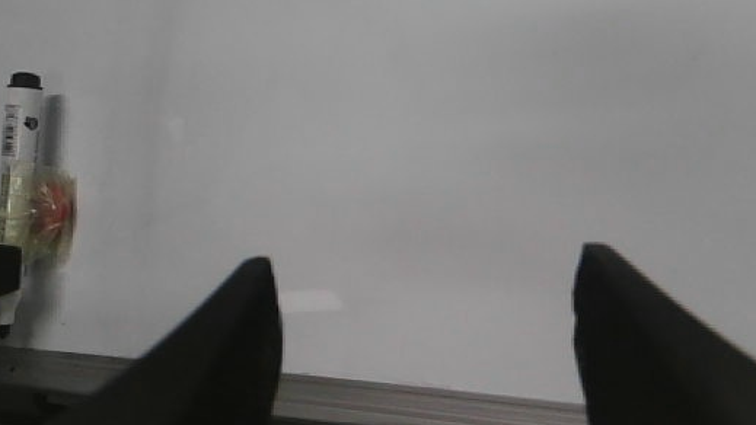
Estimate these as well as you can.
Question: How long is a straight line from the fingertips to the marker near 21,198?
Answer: 233 millimetres.

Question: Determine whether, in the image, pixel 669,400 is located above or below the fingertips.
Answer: Below.

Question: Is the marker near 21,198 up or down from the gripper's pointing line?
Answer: Down.

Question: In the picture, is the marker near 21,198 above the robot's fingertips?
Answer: Yes.

